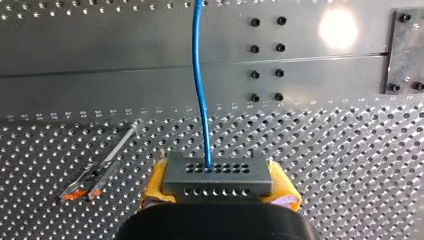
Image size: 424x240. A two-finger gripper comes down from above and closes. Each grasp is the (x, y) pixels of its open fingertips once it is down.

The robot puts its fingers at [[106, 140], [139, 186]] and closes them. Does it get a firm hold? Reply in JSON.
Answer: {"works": false, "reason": "misses"}

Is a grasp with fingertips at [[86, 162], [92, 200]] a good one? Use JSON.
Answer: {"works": true}

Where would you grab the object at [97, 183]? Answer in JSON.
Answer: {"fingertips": [[71, 165], [99, 198]]}

